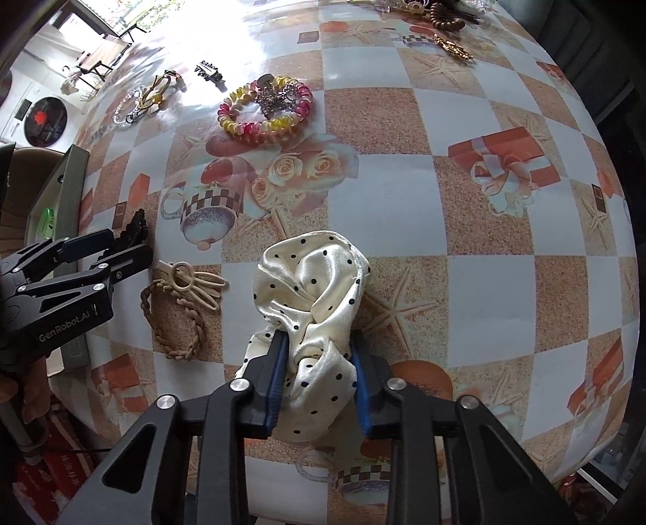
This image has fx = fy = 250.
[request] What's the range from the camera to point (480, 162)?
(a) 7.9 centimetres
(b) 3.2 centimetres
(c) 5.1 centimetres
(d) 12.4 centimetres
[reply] (d) 12.4 centimetres
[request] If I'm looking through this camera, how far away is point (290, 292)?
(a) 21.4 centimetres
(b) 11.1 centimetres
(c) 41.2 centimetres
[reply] (b) 11.1 centimetres
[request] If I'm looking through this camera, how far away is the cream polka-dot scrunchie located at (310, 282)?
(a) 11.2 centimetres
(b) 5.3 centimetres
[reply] (a) 11.2 centimetres
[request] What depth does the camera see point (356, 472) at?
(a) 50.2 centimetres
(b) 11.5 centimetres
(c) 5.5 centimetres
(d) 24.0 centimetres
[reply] (b) 11.5 centimetres
